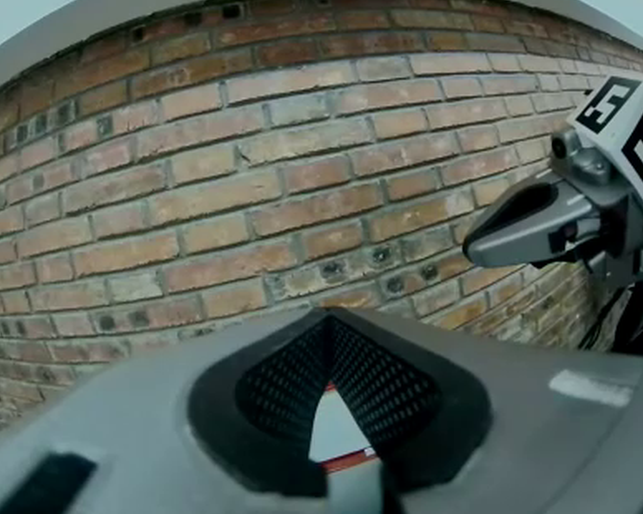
Question: 17 centimeters: is the point at (x=121, y=305) farther than that from the camera? Answer yes or no.
Answer: Yes

Question: Please tell me the depth of the point at (x=256, y=96) as seen from the camera. [centimetres] Roughly is fine.
Answer: ~36 centimeters

Question: Of the point at (x=386, y=227) and the point at (x=189, y=150), which is a longer way from the camera?
Answer: The point at (x=386, y=227)

Question: In this picture, how far from the camera is the point at (x=91, y=279)? [centimetres] Roughly is fine.
Answer: ~38 centimeters

Question: Report the depth value at the point at (x=153, y=118). [centimetres] Roughly is fine.
Answer: ~34 centimeters

Question: What's the spatial distance between the point at (x=151, y=224) and the point at (x=153, y=118)? [centimetres] Roughly is fine.
Answer: ~19 centimeters

